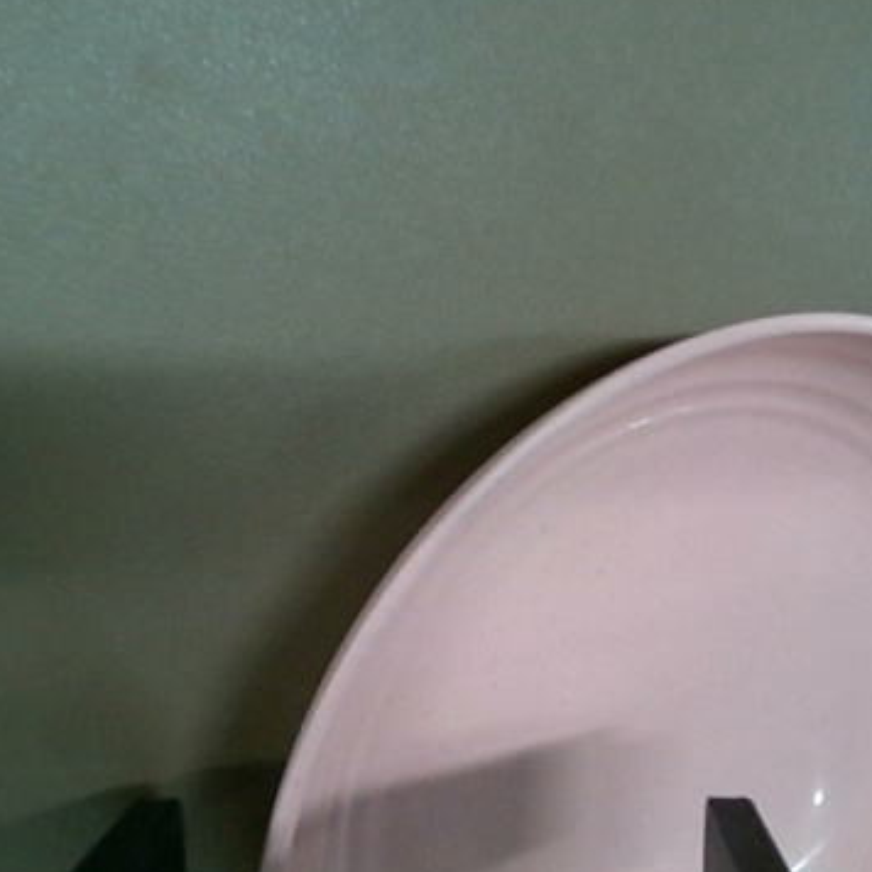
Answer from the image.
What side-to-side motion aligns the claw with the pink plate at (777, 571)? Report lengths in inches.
2.6 to the right
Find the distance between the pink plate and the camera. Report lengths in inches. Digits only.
7.8
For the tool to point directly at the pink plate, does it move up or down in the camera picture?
up
